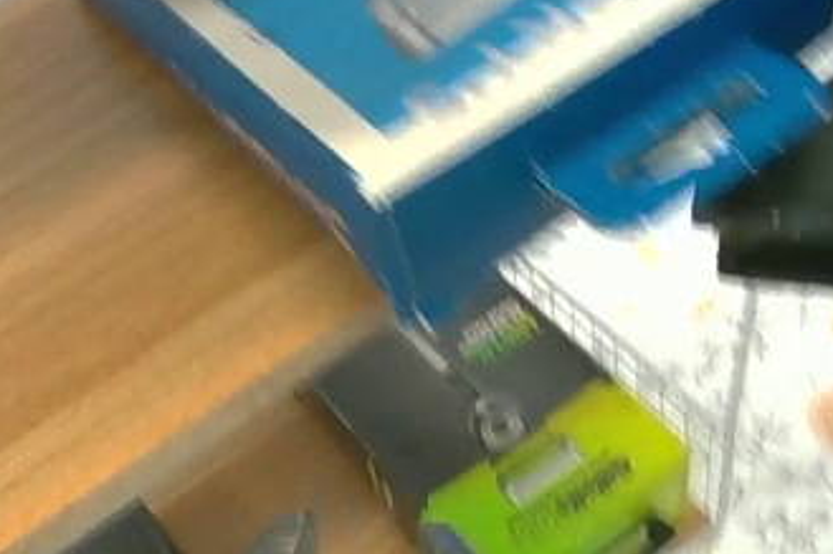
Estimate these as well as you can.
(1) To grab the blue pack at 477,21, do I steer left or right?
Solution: right
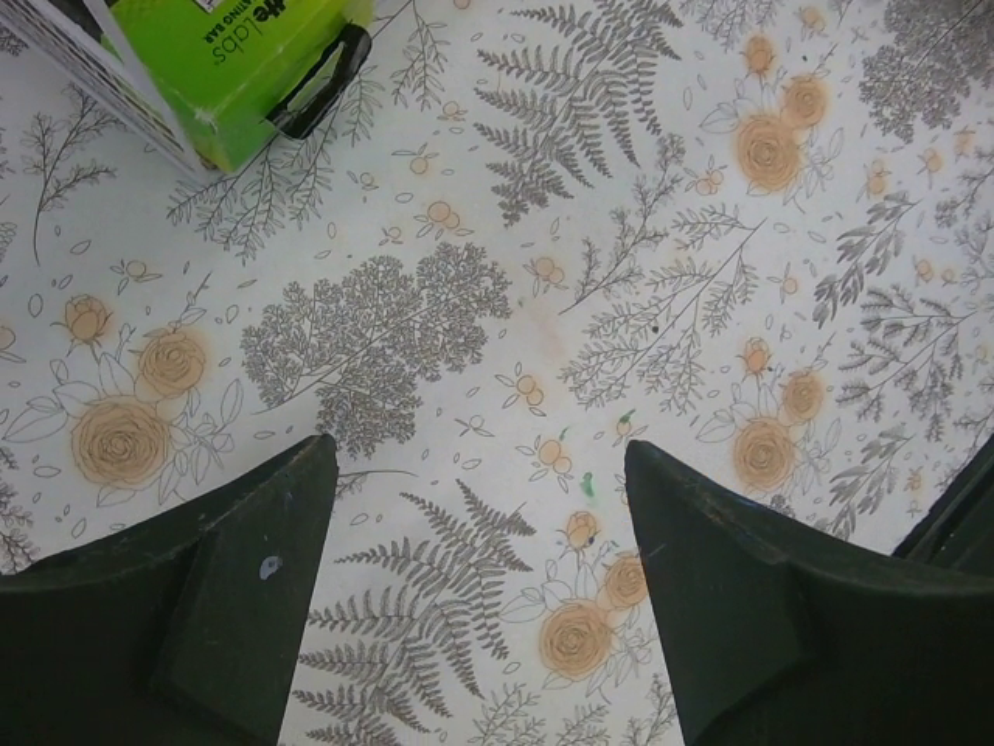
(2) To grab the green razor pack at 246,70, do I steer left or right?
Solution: left
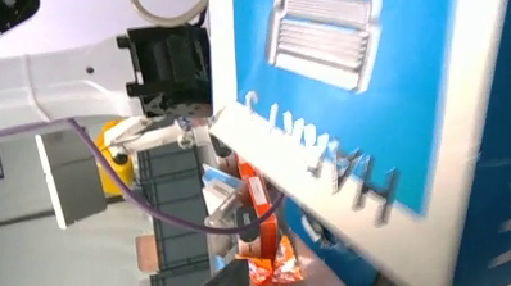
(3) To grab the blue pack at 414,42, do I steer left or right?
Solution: right
